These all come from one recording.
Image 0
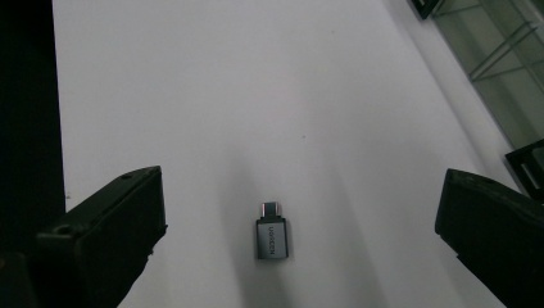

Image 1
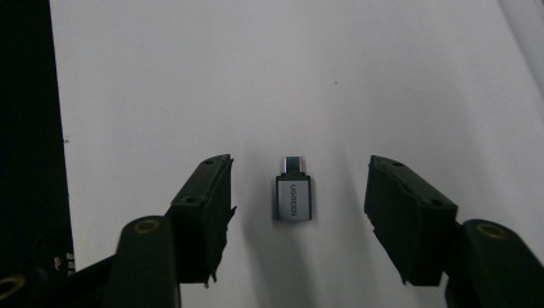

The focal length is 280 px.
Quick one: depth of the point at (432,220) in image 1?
6.4 centimetres

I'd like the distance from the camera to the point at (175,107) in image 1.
13.3 centimetres

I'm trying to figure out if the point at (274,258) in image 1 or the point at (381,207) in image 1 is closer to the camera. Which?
the point at (381,207) in image 1

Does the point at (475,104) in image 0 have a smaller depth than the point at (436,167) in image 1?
no

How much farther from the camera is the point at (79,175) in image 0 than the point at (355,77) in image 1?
2.4 centimetres

